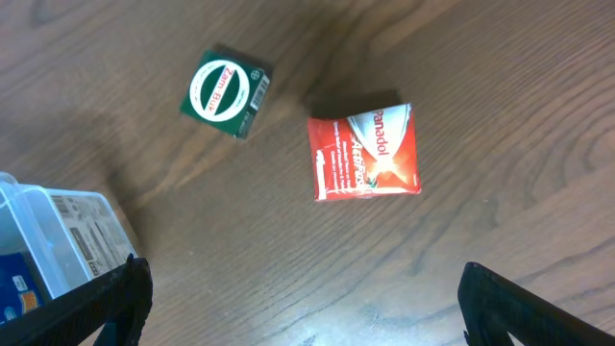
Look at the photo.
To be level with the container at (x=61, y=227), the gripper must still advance 13 centimeters.
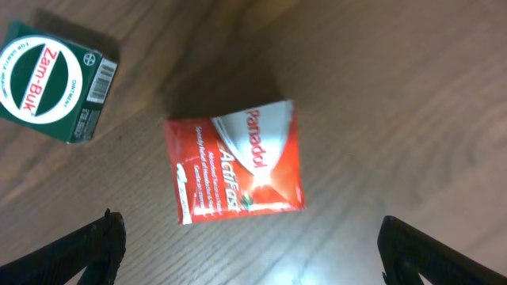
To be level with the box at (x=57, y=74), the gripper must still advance 9 centimeters.
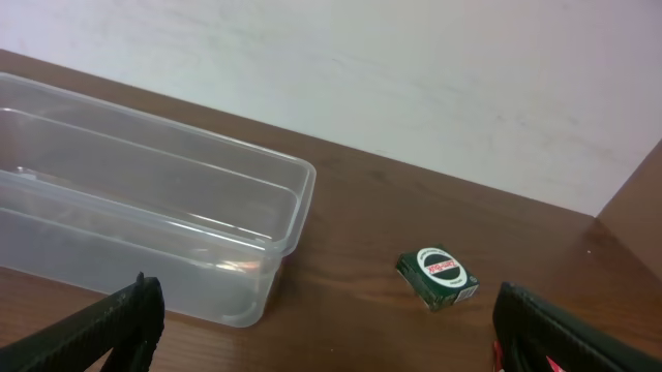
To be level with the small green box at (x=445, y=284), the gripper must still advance 19 centimeters.
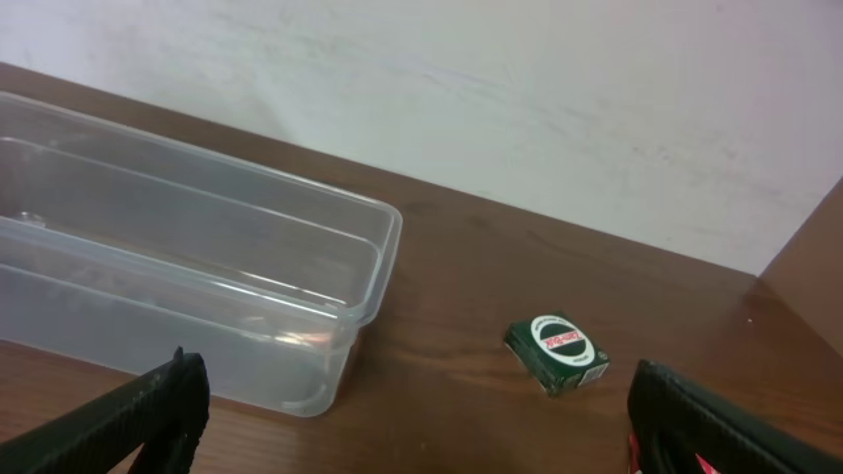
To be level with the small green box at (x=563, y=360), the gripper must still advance 19 centimeters.
